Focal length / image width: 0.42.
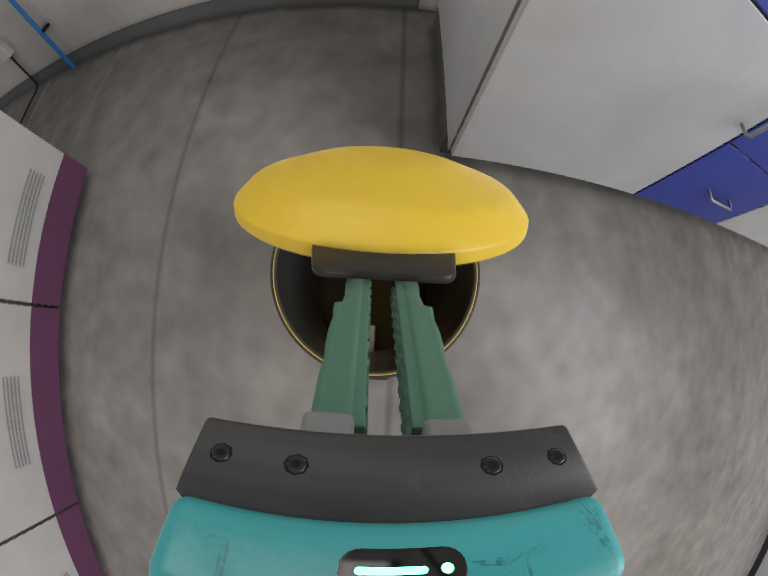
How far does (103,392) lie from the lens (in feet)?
2.086

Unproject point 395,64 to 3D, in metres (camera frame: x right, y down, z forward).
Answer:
(0.034, -0.659, 0.796)

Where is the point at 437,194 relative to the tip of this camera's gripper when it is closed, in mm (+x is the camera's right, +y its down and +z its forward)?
(34, -55, 22)

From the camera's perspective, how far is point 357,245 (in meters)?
0.165

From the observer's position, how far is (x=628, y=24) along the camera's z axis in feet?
0.737

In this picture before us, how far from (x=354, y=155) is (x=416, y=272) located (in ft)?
0.427

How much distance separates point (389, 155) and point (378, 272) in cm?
13.2

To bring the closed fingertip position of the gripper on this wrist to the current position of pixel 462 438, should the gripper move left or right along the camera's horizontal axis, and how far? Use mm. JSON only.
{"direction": "right", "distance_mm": 18}

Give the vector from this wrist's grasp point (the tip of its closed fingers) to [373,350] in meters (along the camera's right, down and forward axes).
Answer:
(-0.020, 0.131, 0.492)

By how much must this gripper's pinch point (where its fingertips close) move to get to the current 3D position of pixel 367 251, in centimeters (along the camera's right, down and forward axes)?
(-0.7, -1.7, -0.3)

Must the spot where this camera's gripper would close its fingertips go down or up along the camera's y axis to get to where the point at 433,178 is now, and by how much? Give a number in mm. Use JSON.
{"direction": "up", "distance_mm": 71}

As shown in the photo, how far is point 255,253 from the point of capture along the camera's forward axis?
0.708 meters

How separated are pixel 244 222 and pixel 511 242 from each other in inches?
6.84

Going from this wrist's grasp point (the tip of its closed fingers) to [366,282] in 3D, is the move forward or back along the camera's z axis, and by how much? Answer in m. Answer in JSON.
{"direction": "back", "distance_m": 0.020}

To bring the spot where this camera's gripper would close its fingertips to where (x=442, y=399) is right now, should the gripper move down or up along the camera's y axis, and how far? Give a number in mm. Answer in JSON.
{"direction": "down", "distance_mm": 32}

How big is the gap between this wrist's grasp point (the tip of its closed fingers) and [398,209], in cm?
4.2

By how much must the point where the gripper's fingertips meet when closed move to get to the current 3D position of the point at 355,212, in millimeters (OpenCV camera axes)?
(-14, -39, 3)

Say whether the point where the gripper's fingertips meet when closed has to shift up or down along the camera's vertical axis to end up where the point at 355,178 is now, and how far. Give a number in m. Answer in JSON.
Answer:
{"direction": "up", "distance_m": 0.067}

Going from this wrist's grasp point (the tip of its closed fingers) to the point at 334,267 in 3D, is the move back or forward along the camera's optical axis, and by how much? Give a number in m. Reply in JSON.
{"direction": "back", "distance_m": 0.020}

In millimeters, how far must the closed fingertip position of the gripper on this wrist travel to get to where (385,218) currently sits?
35
